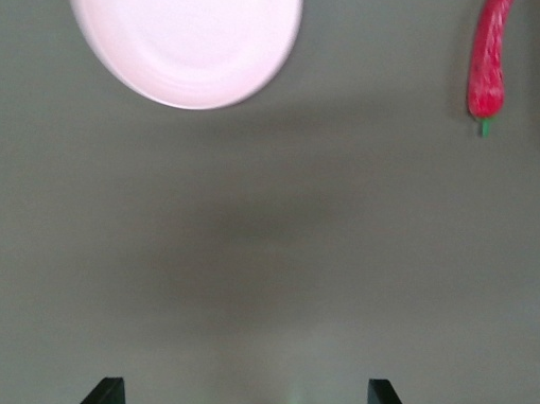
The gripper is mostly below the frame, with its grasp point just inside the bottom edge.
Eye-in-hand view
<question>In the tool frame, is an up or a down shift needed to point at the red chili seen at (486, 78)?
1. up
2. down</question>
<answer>1</answer>
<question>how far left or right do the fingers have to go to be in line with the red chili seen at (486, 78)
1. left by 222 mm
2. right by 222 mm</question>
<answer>2</answer>
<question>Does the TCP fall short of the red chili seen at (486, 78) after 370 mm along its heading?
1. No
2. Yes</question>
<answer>1</answer>
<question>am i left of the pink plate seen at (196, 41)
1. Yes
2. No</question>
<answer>2</answer>
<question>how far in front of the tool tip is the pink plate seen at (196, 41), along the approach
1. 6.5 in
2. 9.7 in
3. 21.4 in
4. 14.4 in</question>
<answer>2</answer>
